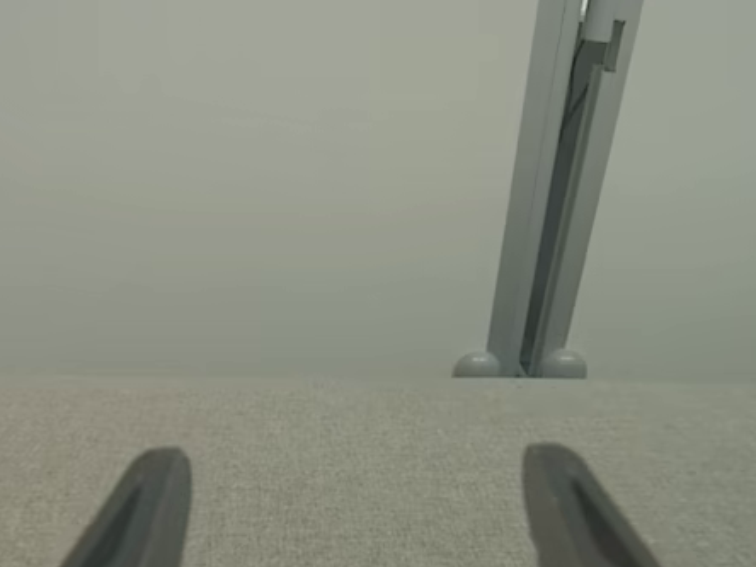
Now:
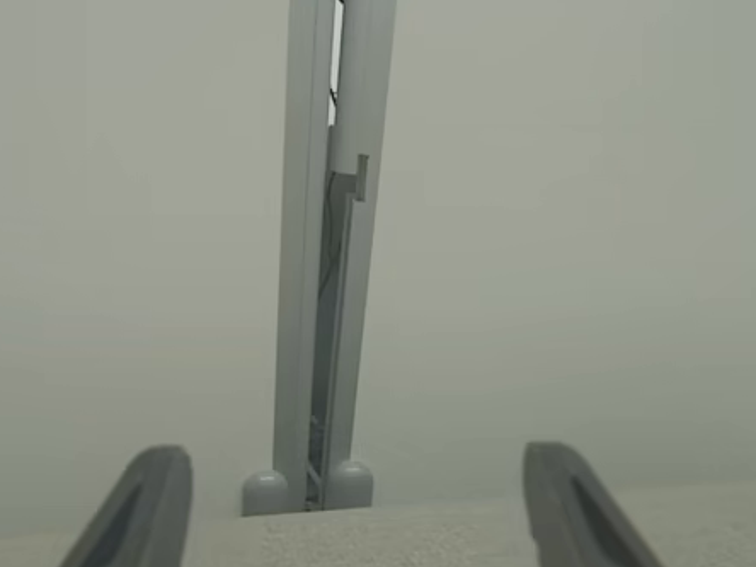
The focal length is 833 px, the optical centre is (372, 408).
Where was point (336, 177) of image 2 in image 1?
[586, 47]
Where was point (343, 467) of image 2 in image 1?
[556, 354]
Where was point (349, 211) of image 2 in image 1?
[596, 82]
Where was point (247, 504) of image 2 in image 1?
[459, 373]
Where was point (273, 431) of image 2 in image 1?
[492, 305]
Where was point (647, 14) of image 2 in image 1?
out of view
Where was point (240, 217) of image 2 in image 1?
[484, 82]
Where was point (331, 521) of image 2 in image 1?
[583, 377]
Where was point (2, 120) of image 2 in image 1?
out of view
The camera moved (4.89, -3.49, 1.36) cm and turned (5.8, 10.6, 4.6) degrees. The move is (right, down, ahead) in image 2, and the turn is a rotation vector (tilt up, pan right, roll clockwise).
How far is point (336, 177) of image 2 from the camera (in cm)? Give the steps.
Match in image 1: (586, 47)
Lens distortion: small
Corrected for the turn = (586, 47) rotated by (-5.8, -10.6, -4.6) degrees = (398, 142)
Disparity in x = 398 - 336 = 62 px
Pixels from centre = 398 - 372 = 26 px
Depth = (focal length * move right - pixels from centre * move ahead) / disparity = (833 * 4.89 - 26 * 1.36) / 62 = (4073.37 - 35.36) / 62 = 4038.01 / 62 = 65.1 cm
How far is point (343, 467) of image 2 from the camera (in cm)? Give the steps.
Match in image 1: (556, 354)
Lens distortion: small
Corrected for the turn = (556, 354) rotated by (-5.8, -10.6, -4.6) degrees = (397, 431)
Disparity in x = 397 - 343 = 54 px
Pixels from centre = 397 - 372 = 25 px
Depth = (focal length * move right - pixels from centre * move ahead) / disparity = (833 * 4.89 - 25 * 1.36) / 54 = (4073.37 - 34) / 54 = 4039.37 / 54 = 74.8 cm
